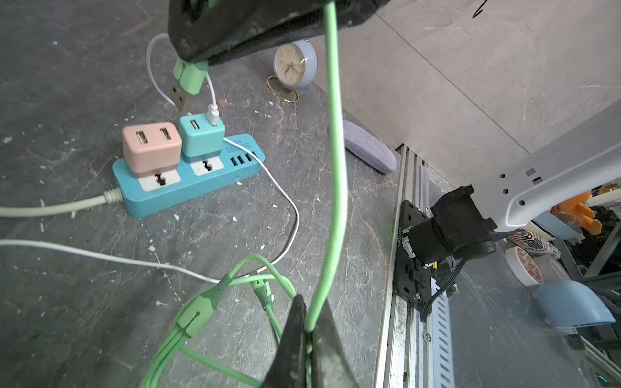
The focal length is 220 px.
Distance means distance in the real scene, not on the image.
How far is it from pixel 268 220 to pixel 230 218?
0.049 metres

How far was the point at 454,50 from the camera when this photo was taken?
18.54 inches

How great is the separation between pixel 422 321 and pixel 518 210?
19.4 centimetres

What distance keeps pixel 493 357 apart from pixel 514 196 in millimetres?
284

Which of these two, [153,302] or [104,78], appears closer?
[153,302]

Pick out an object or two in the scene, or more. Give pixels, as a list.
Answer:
- green cable (335, 188)

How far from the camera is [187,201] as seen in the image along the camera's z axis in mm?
253

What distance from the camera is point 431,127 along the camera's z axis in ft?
1.899

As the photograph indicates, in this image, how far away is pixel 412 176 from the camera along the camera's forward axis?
0.560 meters

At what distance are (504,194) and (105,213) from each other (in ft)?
1.423

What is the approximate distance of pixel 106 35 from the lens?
0.321m

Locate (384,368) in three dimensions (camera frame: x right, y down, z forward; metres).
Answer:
(0.091, 0.210, 0.265)

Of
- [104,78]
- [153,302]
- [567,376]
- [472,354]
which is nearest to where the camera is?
[153,302]

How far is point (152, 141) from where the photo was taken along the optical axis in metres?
0.191

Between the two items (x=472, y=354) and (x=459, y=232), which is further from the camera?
(x=472, y=354)

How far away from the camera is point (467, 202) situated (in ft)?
0.965

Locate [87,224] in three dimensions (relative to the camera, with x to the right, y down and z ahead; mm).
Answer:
(-204, 34, 199)

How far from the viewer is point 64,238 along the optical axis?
187 mm
